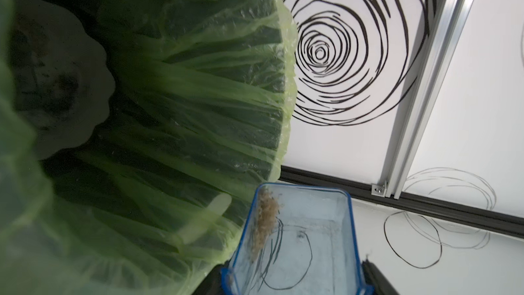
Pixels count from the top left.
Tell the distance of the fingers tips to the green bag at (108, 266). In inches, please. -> Approximately 3 inches.
